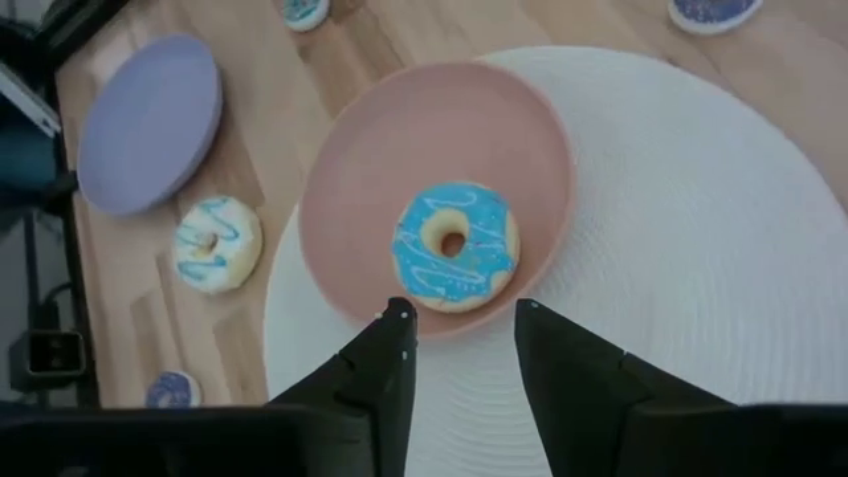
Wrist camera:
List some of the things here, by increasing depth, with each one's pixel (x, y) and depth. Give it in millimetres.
white round placemat: [702, 244], 240 mm
blue frosted donut: [488, 259], 249 mm
pink plate: [419, 129], 323 mm
white frosted donut: [217, 245], 343 mm
purple plate: [146, 133], 456 mm

